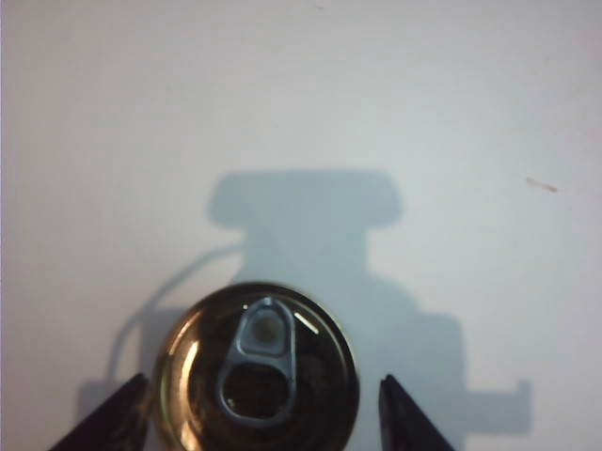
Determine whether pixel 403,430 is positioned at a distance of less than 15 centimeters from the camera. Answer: yes
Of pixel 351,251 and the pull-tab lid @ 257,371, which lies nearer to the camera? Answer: the pull-tab lid @ 257,371
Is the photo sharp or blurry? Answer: The photo is somewhat soft and blurry, especially toward the edges.
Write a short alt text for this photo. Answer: A metal can seen from above on a pale surface, with a robot gripper's shadow beside it.
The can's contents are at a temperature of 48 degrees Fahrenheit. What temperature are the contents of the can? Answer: The can's contents are at 48 degrees Fahrenheit.
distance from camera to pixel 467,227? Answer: 18.8 centimeters
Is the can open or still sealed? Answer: It looks sealed
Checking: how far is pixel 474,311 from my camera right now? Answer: 18.1 centimeters
